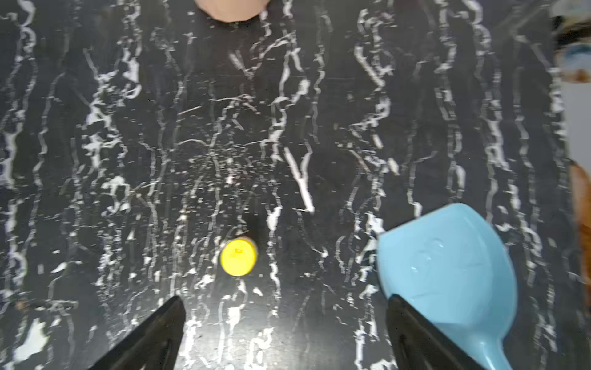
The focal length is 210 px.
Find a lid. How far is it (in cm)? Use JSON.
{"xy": [239, 256], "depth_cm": 20.0}
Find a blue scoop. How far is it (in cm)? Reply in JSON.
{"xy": [448, 263], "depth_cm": 23.9}
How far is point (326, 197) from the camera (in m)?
0.26
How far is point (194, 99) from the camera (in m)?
0.26
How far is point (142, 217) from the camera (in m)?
0.24
